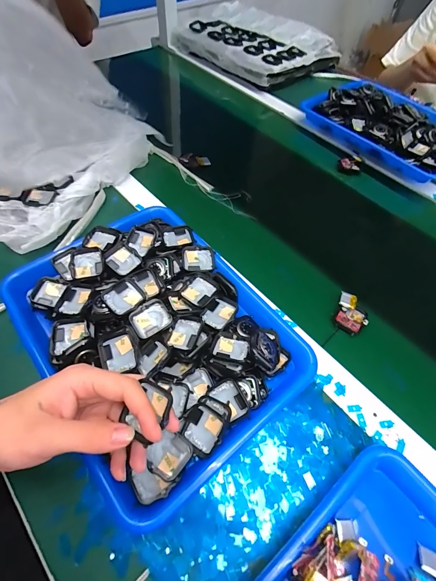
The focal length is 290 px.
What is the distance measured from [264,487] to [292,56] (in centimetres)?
88.7

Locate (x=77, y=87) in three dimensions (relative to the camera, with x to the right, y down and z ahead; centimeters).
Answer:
(-23.2, -33.4, 48.4)

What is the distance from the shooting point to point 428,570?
0.250 meters

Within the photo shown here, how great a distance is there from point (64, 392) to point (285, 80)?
0.819 m

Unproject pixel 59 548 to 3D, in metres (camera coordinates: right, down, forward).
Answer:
(-0.139, 0.227, 0.259)

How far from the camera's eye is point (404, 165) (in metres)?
0.540

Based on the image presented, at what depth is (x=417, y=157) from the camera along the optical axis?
0.541 metres

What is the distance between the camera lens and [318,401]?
13.09 inches

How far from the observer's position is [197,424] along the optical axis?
0.296m

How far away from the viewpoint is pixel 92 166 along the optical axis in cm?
46.0

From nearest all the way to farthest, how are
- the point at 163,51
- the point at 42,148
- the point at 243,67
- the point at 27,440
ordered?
the point at 27,440 < the point at 42,148 < the point at 243,67 < the point at 163,51

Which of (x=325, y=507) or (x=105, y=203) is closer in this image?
(x=325, y=507)

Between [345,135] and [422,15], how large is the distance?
1.514 feet

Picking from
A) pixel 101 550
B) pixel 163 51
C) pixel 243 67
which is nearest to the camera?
pixel 101 550

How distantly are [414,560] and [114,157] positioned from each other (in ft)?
1.976

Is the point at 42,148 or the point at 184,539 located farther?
the point at 42,148

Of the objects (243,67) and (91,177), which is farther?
(243,67)

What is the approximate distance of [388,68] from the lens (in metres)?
0.803

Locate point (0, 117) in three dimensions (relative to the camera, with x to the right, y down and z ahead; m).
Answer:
(-0.282, -0.225, 0.382)

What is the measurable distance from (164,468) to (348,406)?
20.9cm

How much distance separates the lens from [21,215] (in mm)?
421

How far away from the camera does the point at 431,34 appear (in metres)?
0.711

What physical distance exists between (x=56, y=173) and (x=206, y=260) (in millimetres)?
281
